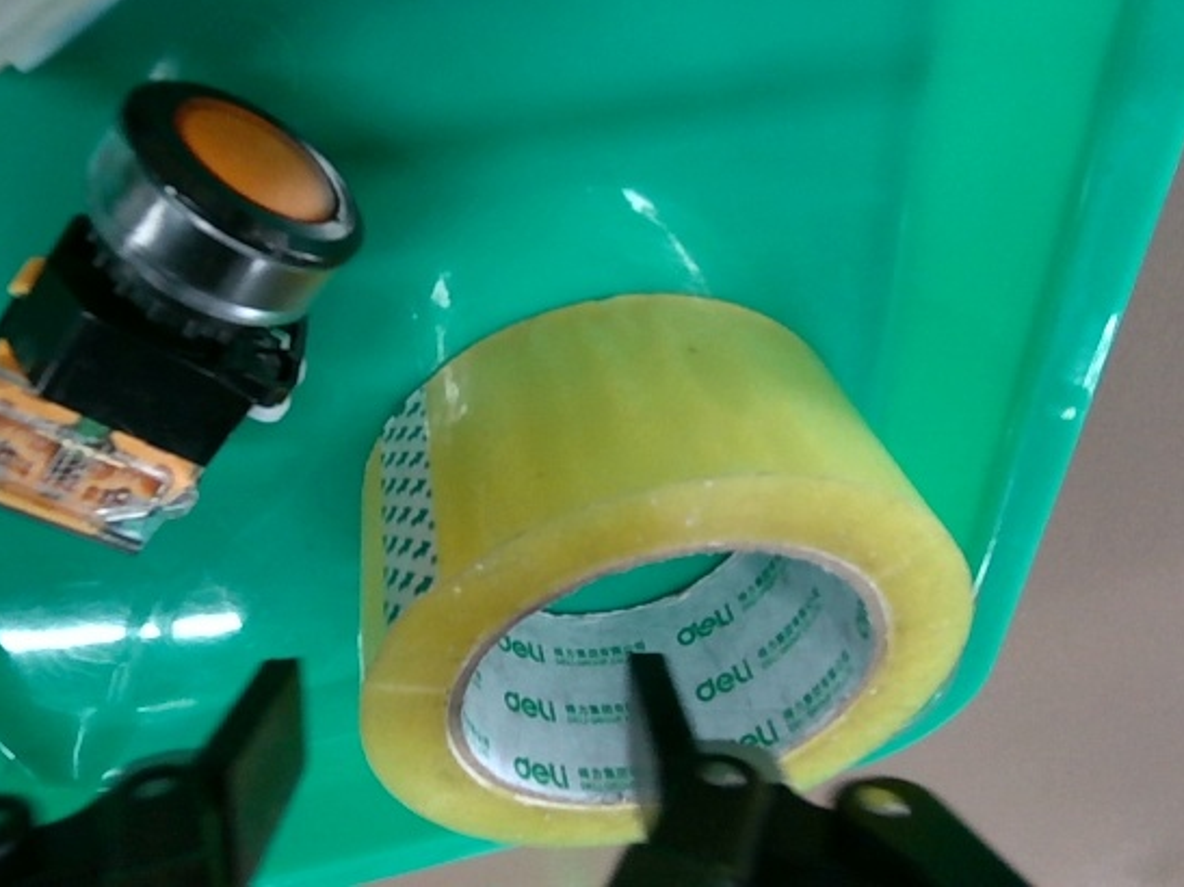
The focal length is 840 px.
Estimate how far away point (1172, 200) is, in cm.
16.3
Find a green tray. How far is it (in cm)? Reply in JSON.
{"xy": [862, 96], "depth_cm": 13.6}
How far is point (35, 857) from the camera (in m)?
0.105
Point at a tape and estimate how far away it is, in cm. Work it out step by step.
Pixel: (615, 438)
Edges: (361, 643), (908, 483)
Size in the image = √((908 - 361)² + (643 - 483)²) = 570 px
True size ≈ 9.2 cm
Distance = focal length · true size / size in the image = 840 · 9.2 / 570 = 13.6 cm
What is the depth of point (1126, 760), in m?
0.320
